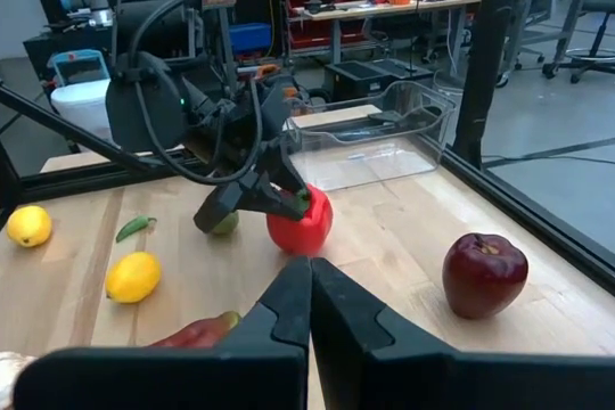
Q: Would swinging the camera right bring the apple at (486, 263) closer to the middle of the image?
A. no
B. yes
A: B
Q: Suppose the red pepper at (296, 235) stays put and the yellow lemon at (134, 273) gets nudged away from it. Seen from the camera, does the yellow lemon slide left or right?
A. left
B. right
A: A
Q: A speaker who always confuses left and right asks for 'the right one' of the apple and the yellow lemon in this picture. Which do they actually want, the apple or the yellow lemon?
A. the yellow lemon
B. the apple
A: A
